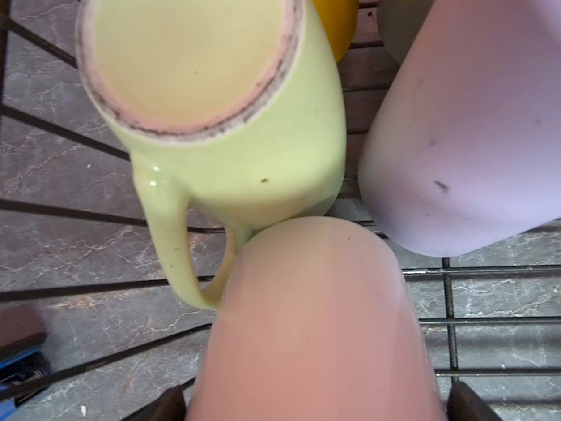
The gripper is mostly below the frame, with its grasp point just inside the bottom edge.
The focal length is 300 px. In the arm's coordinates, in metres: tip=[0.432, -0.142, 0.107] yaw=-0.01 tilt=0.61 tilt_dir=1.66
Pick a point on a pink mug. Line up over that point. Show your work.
Pink mug: at (316, 349)
Going straight down, the gripper lands at: (311, 404)
Offset right in the image ≈ 0.003 m
Offset up in the image ≈ 0.021 m
Image right, in the arm's axes = (cos(yaw), sin(yaw)) = (cos(-0.01), sin(-0.01)) = (1.000, -0.010)
Image up, in the arm's axes = (-sin(yaw), cos(yaw)) = (0.010, 1.000)
Move = offset right × image right + offset up × image up = 0.003 × (1.000, -0.010) + 0.021 × (0.010, 1.000) = (0.003, 0.021) m
New position = tip + move = (0.432, -0.142) + (0.003, 0.021) = (0.435, -0.121) m
Distance to move = √(0.003² + 0.021²) = 0.021 m
Lined up already (within 0.02 m)? 0.021 ≥ 0.02, so no
